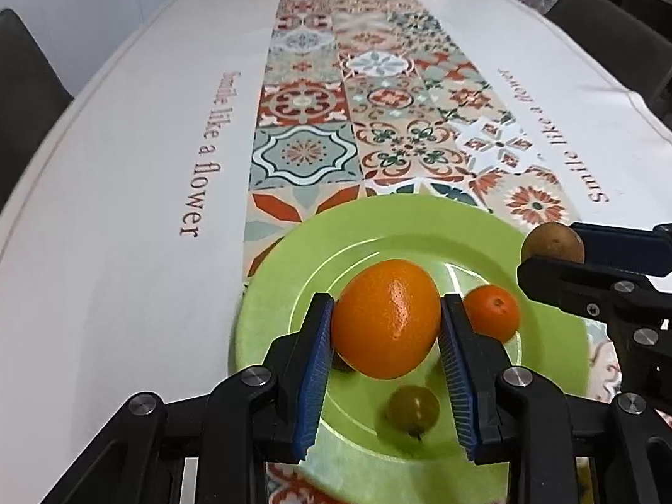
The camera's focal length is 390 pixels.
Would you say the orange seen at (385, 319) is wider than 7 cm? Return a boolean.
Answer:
False
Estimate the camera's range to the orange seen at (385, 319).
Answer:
It's 10.3 cm away.
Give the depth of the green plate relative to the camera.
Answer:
It's roughly 16.6 cm from the lens.
